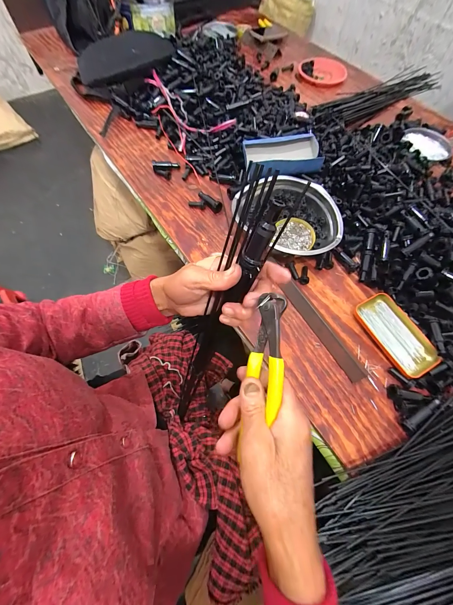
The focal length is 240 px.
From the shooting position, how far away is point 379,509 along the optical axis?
12.95 inches

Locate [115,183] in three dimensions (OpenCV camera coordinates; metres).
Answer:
(-0.408, -0.438, 0.899)

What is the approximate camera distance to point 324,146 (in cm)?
58.9

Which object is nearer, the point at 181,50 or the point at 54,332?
the point at 54,332

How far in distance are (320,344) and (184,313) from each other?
0.841ft

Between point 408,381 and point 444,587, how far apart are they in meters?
0.24

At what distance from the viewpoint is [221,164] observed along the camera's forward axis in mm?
614

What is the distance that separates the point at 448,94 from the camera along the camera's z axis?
1.40 meters

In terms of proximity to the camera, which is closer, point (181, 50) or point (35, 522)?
point (35, 522)

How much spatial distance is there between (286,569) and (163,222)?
555 mm

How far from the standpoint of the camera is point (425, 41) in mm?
1460

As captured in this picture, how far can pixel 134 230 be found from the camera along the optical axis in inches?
37.58

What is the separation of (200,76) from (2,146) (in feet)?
7.10

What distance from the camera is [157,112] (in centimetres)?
67.5

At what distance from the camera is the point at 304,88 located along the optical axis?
848 millimetres

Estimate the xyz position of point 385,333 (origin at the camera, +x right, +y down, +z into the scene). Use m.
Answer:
(0.291, 0.056, 0.448)

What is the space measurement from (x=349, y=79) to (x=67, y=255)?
1.71 meters

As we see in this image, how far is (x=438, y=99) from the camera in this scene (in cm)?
142.4

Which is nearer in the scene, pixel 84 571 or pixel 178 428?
pixel 84 571

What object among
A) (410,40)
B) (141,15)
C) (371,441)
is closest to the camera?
(371,441)

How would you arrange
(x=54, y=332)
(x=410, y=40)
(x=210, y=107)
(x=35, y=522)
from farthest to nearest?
(x=410, y=40), (x=210, y=107), (x=54, y=332), (x=35, y=522)

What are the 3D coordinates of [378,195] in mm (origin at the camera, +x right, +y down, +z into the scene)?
(317, -223, 511)

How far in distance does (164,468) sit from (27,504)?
23.9 cm
